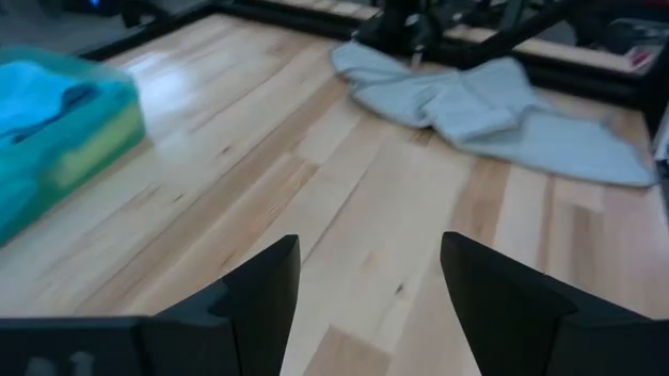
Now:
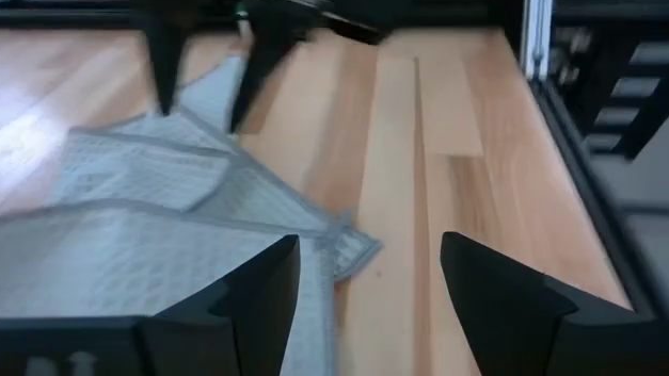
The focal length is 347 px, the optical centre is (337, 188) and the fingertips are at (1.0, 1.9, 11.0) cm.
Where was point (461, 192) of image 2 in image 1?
[578, 236]
